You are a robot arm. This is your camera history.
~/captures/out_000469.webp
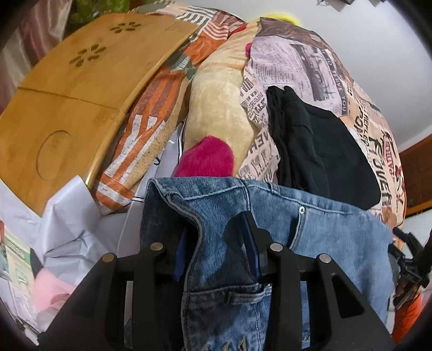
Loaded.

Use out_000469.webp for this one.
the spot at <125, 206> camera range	0.199 meters
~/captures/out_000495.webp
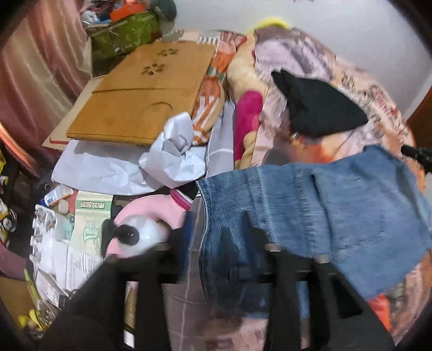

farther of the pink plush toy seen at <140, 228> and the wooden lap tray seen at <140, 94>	The wooden lap tray
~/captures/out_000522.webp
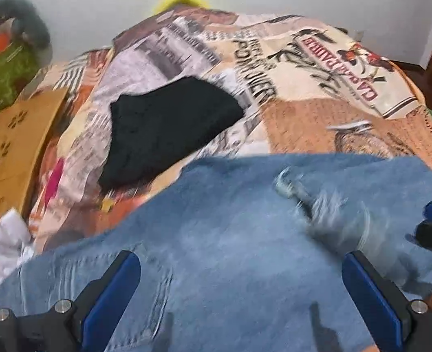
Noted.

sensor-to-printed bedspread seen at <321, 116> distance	0.371 meters
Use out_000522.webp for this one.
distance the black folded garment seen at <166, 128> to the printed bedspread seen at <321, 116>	0.264 meters
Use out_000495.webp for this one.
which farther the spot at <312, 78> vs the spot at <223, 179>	The spot at <312, 78>
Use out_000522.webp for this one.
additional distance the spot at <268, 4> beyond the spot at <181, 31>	0.673 meters
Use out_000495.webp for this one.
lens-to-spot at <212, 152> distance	0.292 meters
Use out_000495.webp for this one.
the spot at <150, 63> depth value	0.416 meters
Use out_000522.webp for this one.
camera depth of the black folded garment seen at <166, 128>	0.430 meters
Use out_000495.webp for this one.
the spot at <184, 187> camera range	0.301 meters
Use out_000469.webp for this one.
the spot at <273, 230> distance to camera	0.131 meters
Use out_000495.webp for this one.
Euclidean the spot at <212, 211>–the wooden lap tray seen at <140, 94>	0.347 meters
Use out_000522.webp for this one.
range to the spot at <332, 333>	0.138 meters
